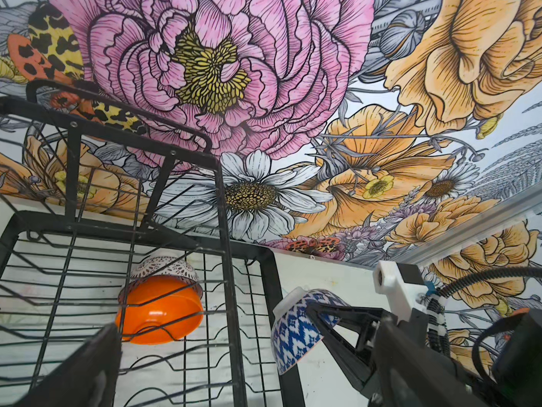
the patterned bowl at (295, 334) distance from viewpoint ... 29.4 centimeters
distance, fingertips to the orange bowl at (170, 308) ... 29.4 centimeters
the patterned bowl at (295, 334) left/right of gripper ... right
